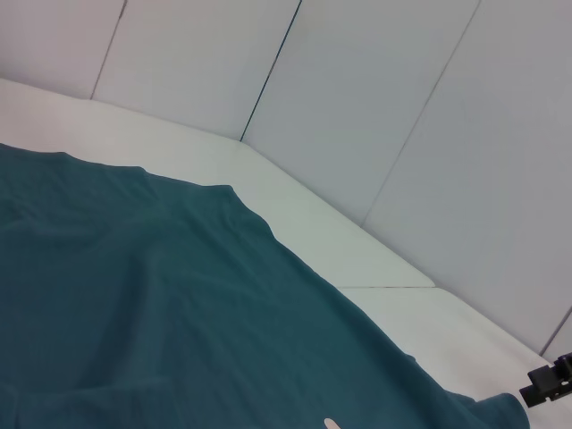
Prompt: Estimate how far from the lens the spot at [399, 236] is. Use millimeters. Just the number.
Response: 997

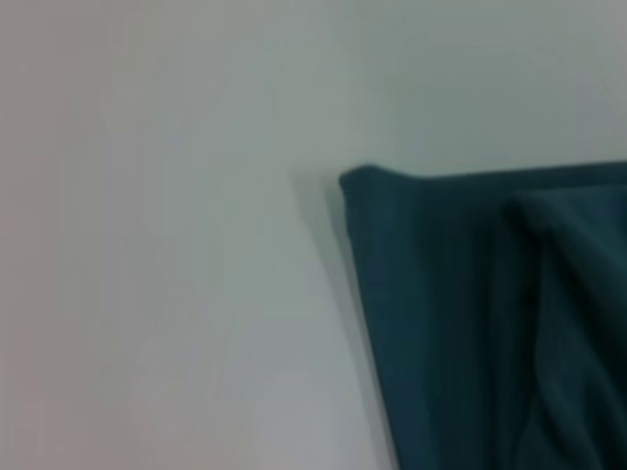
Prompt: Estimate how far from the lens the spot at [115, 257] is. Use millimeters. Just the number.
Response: 224

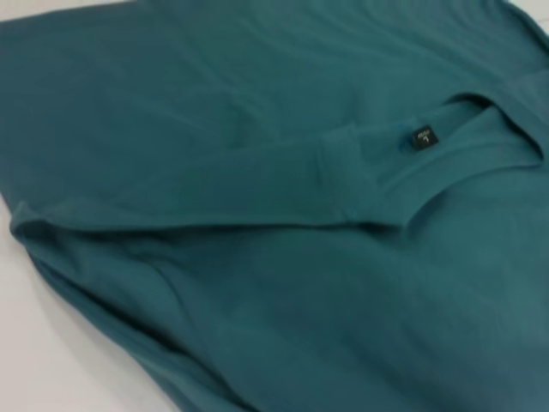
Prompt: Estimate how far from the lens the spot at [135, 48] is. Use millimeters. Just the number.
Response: 393

